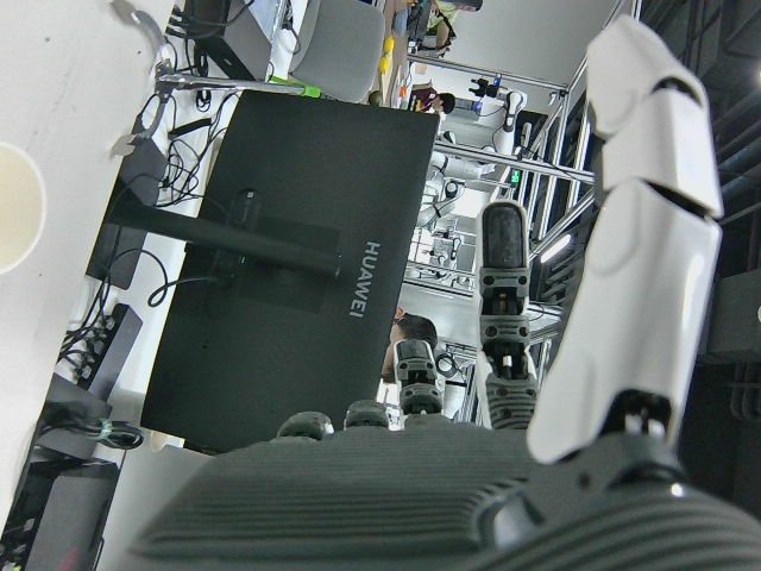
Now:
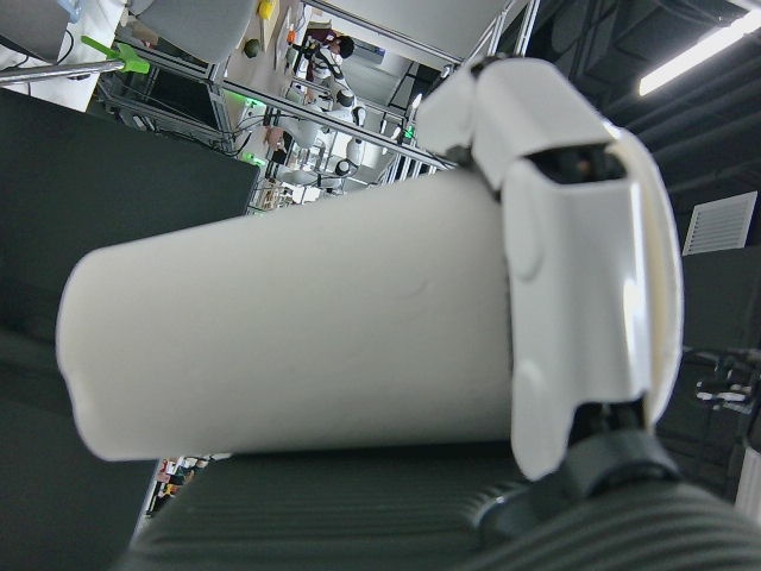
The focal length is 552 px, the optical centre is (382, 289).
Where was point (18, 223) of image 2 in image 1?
[266, 177]
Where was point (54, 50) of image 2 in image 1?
[263, 73]
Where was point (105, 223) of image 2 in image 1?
[328, 169]
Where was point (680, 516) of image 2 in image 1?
on the gripper
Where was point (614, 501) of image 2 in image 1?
on the gripper
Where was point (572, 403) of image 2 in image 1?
moved
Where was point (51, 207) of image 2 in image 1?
[289, 163]
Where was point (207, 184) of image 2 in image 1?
[401, 131]
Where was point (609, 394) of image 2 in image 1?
moved
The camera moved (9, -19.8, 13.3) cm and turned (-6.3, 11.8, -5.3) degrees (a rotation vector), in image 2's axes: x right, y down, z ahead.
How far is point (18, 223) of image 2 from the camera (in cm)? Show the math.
Match in image 1: (266, 177)
Lens distortion: small
Without the rotation = (266, 177) rotated by (6.3, -11.8, 5.3) degrees = (150, 85)
Shift in y = 85 − 223 = -138 px
Pixels from centre = 85 − 289 = -204 px
Depth = (focal length × move down − pixels from centre × move ahead) / shift = (552 × (-19.8) − (-204) × 13.3) / (-138) = (-10929.6 − (-2713.2)) / (-138) = -8216.4 / (-138) = 59.5 cm
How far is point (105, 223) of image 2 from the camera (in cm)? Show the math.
Match in image 1: (328, 169)
Lens distortion: small
Without the rotation = (328, 169) rotated by (6.3, -11.8, 5.3) degrees = (221, 87)
Shift in y = 87 − 223 = -136 px
Pixels from centre = 87 − 289 = -202 px
Depth = (focal length × move down − pixels from centre × move ahead) / shift = (552 × (-19.8) − (-202) × 13.3) / (-136) = (-10929.6 − (-2686.6)) / (-136) = -8243 / (-136) = 60.6 cm
